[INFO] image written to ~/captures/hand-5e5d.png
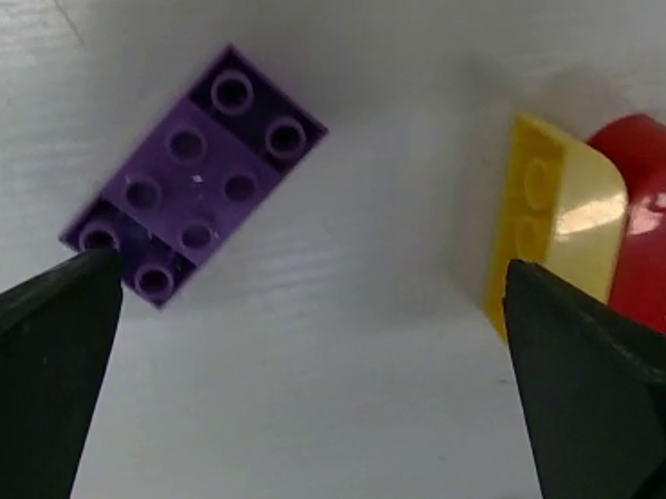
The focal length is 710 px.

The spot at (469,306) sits 217 mm from the camera.
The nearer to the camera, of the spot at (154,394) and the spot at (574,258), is the spot at (574,258).
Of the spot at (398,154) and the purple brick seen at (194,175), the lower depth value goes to the purple brick seen at (194,175).
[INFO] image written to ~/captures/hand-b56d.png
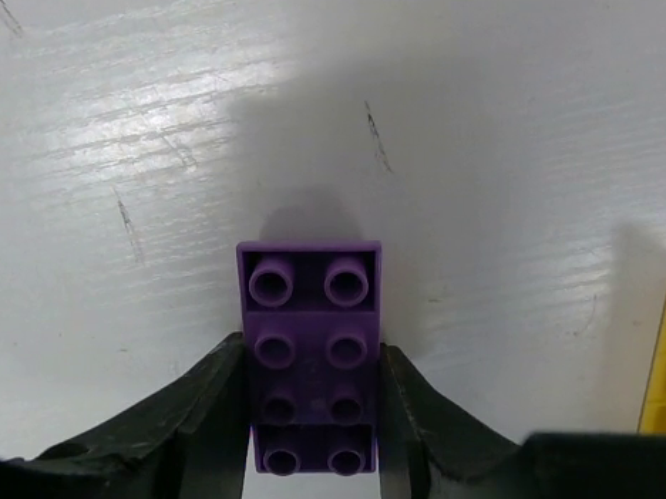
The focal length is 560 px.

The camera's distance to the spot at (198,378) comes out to 110 mm.
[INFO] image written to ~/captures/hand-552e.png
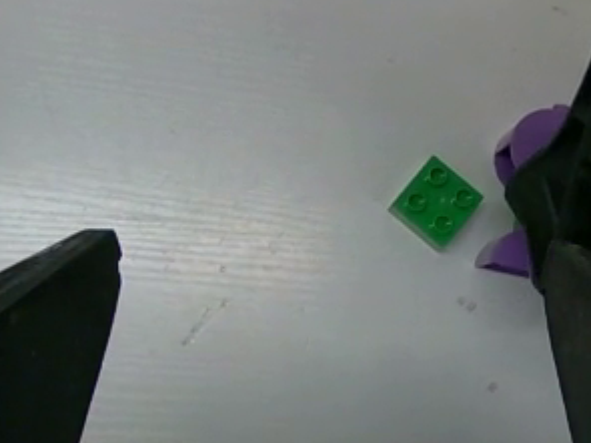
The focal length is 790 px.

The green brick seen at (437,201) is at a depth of 364 mm.
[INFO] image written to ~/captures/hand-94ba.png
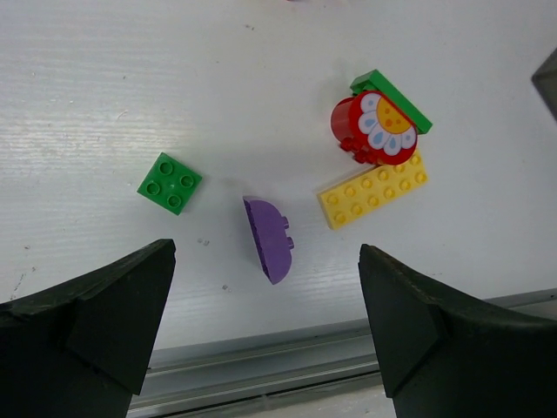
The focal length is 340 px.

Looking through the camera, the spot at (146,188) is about 222 mm away.
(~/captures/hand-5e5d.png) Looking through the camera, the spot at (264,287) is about 205 mm away.
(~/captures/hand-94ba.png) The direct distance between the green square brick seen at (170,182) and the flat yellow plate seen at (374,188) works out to 160 mm.
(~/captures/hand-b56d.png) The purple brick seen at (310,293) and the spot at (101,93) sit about 67 mm from each other.
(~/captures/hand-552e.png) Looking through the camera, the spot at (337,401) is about 372 mm away.
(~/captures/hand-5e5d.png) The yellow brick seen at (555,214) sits 173 mm from the camera.
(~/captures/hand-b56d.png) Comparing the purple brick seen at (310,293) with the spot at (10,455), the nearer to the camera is the purple brick seen at (310,293).
